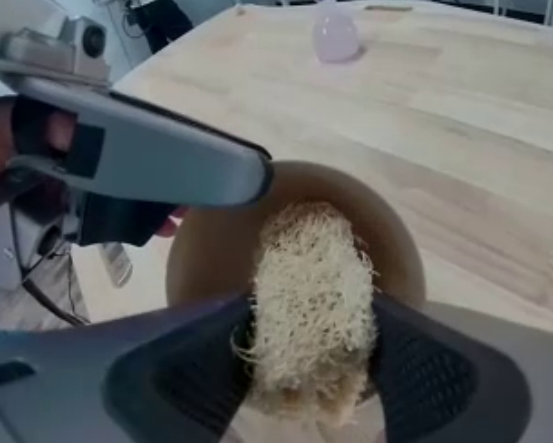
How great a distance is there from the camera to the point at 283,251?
11.1cm

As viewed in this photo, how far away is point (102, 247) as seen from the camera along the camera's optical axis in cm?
34.1

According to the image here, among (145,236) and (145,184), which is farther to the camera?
(145,236)

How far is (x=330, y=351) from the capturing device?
89mm

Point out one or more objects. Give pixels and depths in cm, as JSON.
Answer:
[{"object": "straw-coloured scrubber", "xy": [309, 300], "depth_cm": 9.9}]

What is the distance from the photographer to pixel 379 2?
1.527 feet

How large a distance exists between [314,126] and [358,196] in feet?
0.75

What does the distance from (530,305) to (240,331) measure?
195 mm

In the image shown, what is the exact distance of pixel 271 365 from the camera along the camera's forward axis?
9.1cm

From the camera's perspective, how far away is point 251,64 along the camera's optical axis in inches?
19.00

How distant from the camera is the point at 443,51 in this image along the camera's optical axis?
1.001 feet

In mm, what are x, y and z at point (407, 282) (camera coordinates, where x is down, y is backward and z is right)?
(30, -119, 59)

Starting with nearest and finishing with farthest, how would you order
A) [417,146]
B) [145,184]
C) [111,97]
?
[145,184] < [111,97] < [417,146]

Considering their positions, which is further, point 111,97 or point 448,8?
point 448,8

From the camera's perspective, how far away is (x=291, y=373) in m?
0.09

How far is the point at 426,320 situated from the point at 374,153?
22.2 centimetres

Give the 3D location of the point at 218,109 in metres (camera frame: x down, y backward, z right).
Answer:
(-0.180, -0.425, -0.100)
